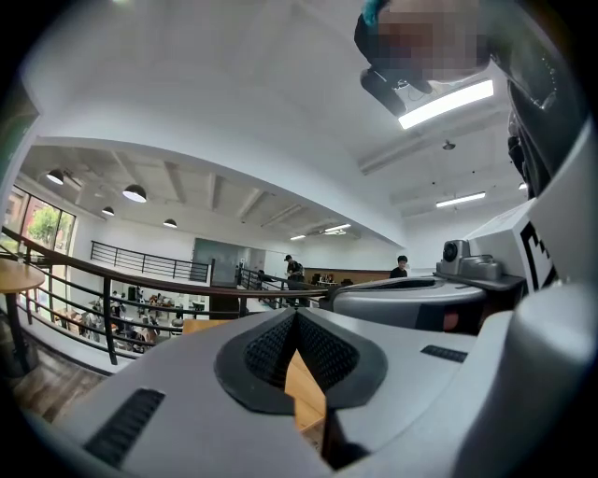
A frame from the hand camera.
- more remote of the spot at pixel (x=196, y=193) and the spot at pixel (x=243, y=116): The spot at pixel (x=196, y=193)
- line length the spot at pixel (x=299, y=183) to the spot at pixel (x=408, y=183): 9.7 ft
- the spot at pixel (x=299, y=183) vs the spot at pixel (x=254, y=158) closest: The spot at pixel (x=254, y=158)
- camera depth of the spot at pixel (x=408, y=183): 9.0 ft
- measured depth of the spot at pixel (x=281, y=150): 5.2 ft
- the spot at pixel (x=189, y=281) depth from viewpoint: 16.3 ft
